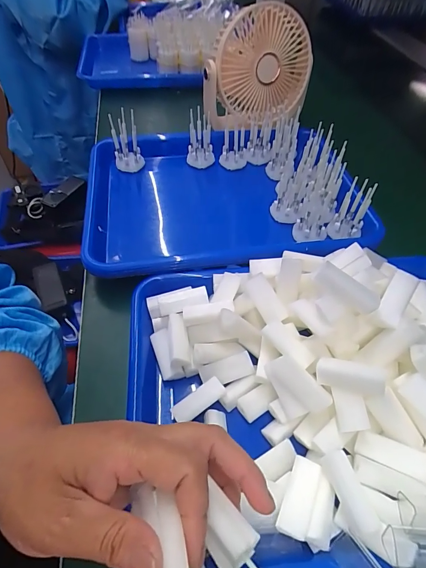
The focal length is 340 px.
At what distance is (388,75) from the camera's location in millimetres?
1167

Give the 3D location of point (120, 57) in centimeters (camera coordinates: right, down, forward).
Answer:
(-20.0, -49.1, 73.9)

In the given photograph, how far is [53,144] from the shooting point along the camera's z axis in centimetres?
100.3

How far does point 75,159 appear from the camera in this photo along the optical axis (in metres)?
1.02

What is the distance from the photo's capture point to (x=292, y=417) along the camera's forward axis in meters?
0.26

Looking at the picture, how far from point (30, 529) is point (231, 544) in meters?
0.09

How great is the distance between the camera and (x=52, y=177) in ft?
3.50

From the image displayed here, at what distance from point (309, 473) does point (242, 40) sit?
1.660 ft

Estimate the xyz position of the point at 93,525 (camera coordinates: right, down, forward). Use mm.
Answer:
(-52, 106, 149)

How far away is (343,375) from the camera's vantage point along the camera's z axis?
23.9 centimetres

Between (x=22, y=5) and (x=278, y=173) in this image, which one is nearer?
(x=278, y=173)

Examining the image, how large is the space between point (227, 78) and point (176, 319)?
0.37 m

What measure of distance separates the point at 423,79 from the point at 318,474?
1494 millimetres

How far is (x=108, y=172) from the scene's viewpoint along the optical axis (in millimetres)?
451

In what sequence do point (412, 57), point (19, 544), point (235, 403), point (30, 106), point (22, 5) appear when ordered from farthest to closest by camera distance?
point (412, 57) → point (30, 106) → point (22, 5) → point (235, 403) → point (19, 544)

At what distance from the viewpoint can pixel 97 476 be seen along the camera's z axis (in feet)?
0.52

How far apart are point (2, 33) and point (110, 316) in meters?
0.83

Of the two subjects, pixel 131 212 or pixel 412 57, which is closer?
pixel 131 212

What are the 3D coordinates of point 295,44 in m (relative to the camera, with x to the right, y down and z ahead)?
(0.117, -0.341, 0.484)

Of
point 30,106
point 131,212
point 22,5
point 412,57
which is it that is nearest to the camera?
point 131,212

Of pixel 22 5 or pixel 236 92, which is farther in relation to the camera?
pixel 22 5

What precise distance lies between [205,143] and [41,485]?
0.42 m

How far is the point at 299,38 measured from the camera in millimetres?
479
